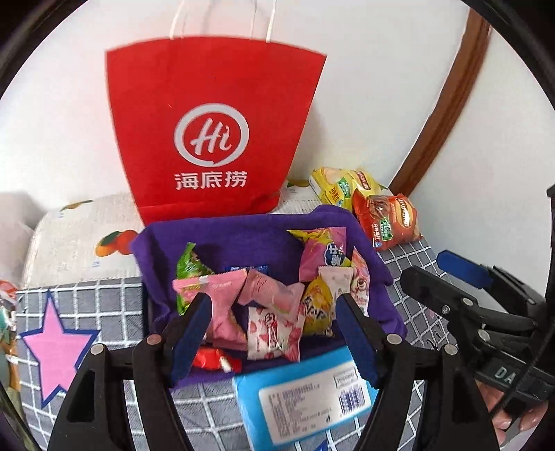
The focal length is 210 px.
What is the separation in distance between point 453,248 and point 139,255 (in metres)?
0.74

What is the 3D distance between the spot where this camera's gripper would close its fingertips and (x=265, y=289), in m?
0.12

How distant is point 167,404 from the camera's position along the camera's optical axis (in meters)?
0.04

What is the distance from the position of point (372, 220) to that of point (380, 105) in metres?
0.27

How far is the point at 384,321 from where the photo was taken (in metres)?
0.26

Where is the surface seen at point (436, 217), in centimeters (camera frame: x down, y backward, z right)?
(-7.2, -51.3, 49.9)

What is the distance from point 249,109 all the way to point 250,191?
126mm

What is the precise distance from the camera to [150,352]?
61 millimetres

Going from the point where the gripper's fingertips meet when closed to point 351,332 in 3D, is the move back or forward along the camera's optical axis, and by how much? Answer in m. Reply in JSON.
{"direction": "back", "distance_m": 0.043}

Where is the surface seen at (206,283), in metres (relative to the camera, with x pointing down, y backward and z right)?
(0.045, -0.213, -0.071)

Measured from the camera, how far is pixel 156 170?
221mm

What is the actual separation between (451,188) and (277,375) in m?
0.64

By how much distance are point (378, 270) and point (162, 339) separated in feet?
1.02

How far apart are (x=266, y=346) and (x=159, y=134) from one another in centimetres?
26.9

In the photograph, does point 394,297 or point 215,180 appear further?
point 394,297

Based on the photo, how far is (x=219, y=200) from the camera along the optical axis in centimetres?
29.6

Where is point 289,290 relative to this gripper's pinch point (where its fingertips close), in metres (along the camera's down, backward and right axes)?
(0.025, -0.119, 0.018)

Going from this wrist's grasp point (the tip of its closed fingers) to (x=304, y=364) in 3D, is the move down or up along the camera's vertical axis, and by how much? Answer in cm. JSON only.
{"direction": "down", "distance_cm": 8.7}

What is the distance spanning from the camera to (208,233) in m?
0.29

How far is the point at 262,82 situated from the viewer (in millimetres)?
171

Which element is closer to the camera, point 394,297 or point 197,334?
point 197,334

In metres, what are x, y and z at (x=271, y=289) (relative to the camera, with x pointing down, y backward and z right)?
(0.057, -0.246, -0.003)

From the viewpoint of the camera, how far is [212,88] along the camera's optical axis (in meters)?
0.16

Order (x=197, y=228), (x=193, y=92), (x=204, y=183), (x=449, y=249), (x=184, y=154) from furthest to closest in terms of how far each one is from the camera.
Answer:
(x=449, y=249)
(x=197, y=228)
(x=204, y=183)
(x=184, y=154)
(x=193, y=92)

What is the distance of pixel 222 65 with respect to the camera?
5.66 inches

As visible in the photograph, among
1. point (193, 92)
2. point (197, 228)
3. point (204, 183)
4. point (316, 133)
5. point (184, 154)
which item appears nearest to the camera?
point (193, 92)
